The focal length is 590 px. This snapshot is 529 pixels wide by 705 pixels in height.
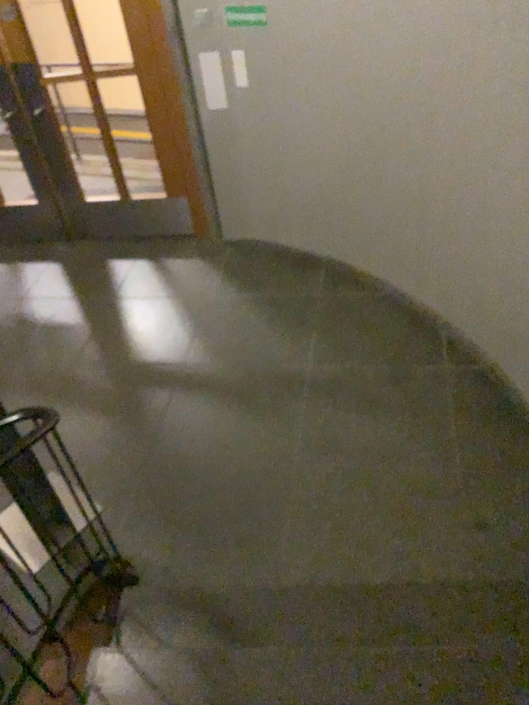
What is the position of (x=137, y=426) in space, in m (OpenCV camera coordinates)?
(-0.65, 0.42, 3.06)

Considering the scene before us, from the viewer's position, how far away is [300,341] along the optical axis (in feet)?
11.2

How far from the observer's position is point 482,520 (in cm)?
240

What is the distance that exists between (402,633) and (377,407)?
1.21 metres

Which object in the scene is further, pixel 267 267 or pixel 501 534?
pixel 267 267

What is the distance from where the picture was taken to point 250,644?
194 centimetres

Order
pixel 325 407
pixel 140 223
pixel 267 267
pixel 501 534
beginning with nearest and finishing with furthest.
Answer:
pixel 501 534 → pixel 325 407 → pixel 267 267 → pixel 140 223

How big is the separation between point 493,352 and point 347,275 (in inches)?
46.7

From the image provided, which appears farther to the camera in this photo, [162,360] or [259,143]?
[259,143]

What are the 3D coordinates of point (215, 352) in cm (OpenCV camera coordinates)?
(-28, 4, 344)

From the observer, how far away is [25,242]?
4773mm

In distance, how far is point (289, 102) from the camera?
11.4 ft

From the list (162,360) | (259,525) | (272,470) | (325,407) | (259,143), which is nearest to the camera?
(259,525)

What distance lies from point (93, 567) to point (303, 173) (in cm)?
258

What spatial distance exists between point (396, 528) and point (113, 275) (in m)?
2.75

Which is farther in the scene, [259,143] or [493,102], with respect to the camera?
[259,143]

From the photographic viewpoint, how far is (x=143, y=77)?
3.87 meters

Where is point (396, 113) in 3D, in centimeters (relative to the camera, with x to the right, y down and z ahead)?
(67, -116, 296)

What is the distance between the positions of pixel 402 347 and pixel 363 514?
3.62 ft

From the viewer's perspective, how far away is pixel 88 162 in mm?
4367

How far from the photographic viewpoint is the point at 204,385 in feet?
10.6

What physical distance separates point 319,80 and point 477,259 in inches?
52.2

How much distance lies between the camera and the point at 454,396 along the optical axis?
9.61 feet
